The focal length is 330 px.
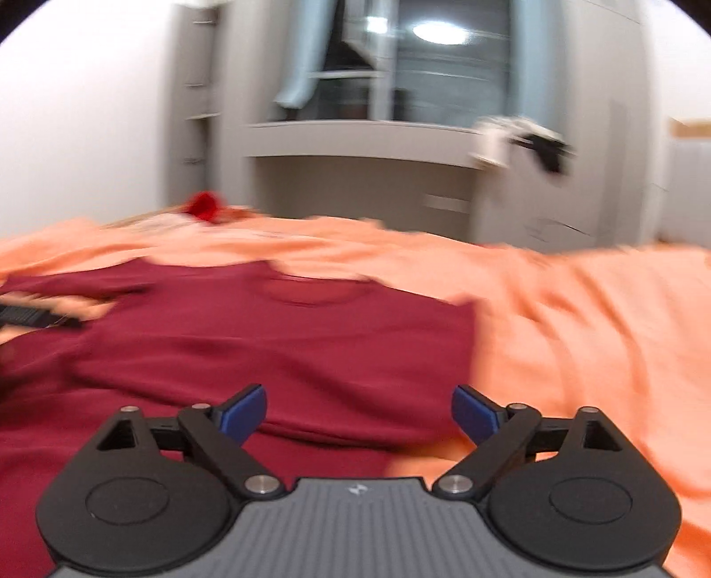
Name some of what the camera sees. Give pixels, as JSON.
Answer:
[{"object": "small pale emblem", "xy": [357, 490]}, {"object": "shirt", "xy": [276, 352]}]

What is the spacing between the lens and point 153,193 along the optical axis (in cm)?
177.9

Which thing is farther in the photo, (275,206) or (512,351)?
(275,206)

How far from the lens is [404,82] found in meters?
2.079

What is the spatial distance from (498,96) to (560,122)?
763 mm

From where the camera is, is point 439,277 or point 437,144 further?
point 437,144

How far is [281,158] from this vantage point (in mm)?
2166

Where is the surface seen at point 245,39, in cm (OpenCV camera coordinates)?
(-75.4, -176.0, 149.5)

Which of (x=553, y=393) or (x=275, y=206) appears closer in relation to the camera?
(x=553, y=393)

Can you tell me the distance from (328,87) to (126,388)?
2.698 meters

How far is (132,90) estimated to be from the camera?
131.8 centimetres

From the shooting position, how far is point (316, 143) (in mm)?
1707

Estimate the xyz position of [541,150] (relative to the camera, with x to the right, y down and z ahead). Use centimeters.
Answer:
(92.8, -82.3, 136.2)

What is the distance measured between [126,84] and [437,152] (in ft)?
6.374

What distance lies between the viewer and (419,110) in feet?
7.057

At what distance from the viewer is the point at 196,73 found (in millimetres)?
1698

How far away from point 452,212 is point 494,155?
75.7cm

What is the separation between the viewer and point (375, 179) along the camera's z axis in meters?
2.206
